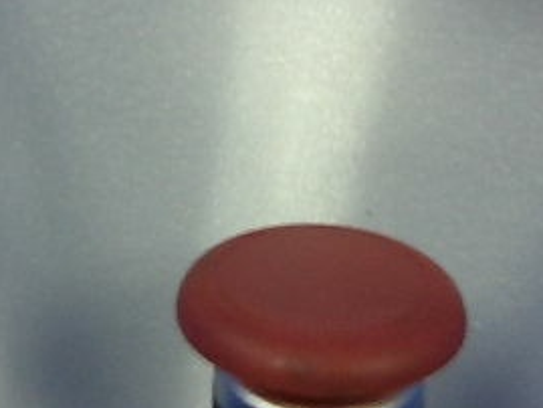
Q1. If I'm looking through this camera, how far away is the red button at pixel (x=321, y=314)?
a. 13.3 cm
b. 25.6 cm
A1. a

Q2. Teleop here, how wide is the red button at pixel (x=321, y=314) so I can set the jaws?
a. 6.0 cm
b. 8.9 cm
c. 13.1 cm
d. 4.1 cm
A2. d

